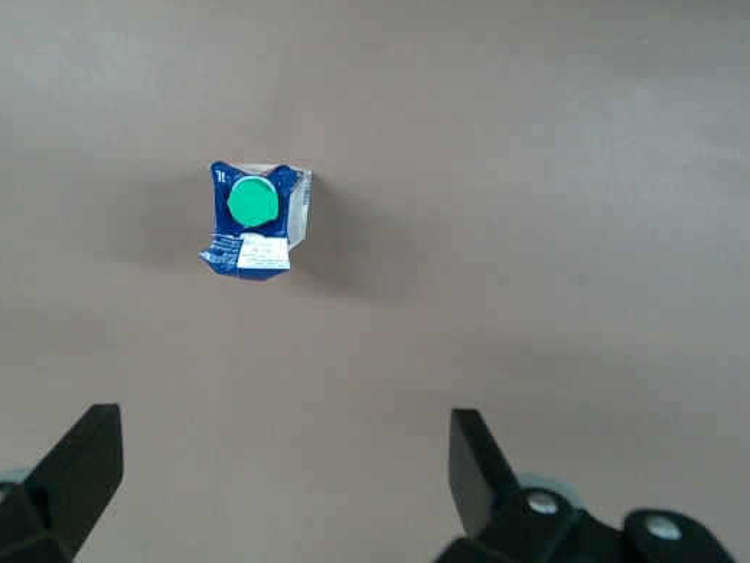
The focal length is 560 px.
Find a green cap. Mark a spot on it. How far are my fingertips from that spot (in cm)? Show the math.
Where the fingertips would meet: at (291, 422), depth ≈ 16.4 cm
Green cap: at (253, 198), depth ≈ 37.7 cm
Forward = object depth - fingertip depth = 37.7 - 16.4 = 21.3 cm
Right of the fingertips ≈ -4.0 cm
Down from the fingertips ≈ -7.3 cm
Total distance = √(forward² + right² + down²) = √(21.3² + (-4.0)² + (-7.3)²) = 22.9 cm
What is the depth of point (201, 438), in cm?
59.5
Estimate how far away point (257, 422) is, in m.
0.593
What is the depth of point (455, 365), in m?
0.584
